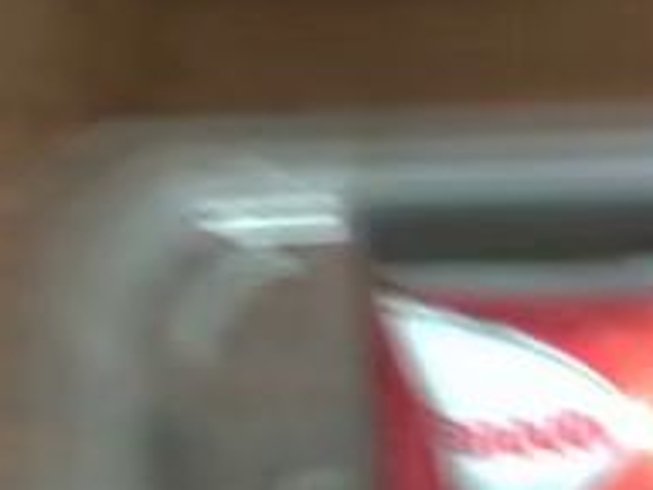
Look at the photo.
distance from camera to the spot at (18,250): 9.3 inches
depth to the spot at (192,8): 9.4 inches
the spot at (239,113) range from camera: 9.5 inches
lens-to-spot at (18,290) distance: 9.3 inches
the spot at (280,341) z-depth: 9.5 inches
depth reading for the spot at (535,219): 9.7 inches
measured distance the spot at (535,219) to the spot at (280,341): 2.5 inches
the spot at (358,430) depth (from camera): 9.5 inches
